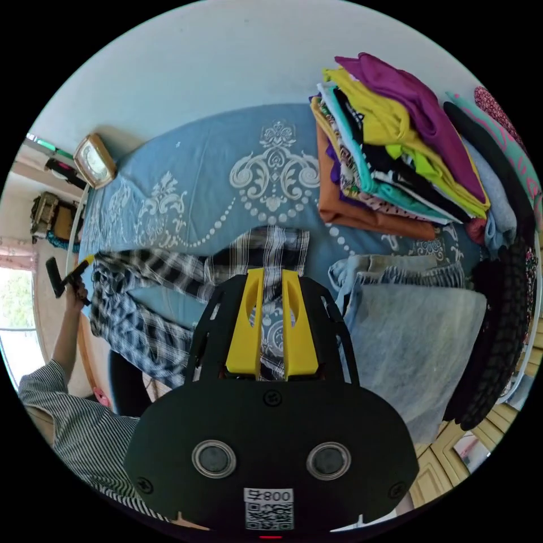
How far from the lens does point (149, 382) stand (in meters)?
1.23

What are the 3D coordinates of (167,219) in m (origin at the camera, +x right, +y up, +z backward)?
(-0.363, 0.196, -0.468)

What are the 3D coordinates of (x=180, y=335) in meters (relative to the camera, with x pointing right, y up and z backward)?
(-0.275, -0.182, -0.418)

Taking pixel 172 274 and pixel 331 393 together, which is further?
pixel 172 274

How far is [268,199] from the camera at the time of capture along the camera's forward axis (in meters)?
0.40

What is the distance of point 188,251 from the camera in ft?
1.44

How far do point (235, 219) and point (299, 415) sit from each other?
1.424 ft

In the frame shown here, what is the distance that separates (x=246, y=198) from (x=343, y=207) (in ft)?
0.84

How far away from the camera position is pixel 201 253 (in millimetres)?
427

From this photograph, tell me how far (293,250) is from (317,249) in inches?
2.30

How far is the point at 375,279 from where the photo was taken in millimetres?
200

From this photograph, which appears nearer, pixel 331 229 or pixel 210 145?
pixel 331 229

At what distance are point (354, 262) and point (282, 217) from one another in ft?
0.69

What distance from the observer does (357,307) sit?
0.548 ft

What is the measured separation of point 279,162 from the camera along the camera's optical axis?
0.40 meters

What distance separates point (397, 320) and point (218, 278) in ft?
1.26

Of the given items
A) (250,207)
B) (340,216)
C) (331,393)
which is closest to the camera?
(331,393)

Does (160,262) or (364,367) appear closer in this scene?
(364,367)

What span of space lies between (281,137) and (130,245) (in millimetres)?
716

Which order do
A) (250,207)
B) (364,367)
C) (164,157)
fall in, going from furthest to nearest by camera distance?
(164,157), (250,207), (364,367)

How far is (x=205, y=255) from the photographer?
0.42 meters

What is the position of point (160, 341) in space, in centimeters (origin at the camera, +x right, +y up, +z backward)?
(-37.8, -22.8, -43.8)

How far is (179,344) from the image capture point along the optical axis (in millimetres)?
420
